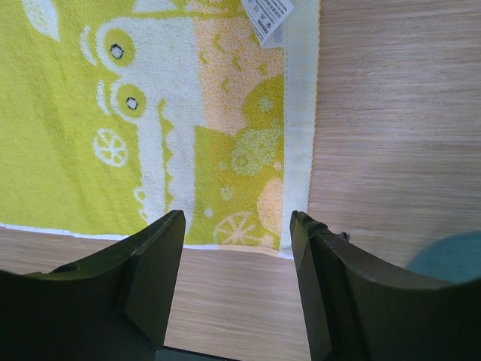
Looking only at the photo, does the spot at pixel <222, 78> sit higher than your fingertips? Yes.
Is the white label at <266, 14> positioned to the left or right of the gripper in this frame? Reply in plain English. For alignment with the white label at <266, 14>, the direction of travel is right.
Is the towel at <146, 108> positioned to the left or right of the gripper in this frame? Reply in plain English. For alignment with the towel at <146, 108>, the direction of travel is left.
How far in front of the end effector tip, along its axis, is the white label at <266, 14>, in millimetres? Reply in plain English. The approach-axis offset between the TCP and the white label at <266, 14> is 97 millimetres.
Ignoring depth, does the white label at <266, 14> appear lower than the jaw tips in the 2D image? No.
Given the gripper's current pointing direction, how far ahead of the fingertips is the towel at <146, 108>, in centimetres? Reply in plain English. The approach-axis offset between the TCP and the towel at <146, 108> is 9.7 centimetres.
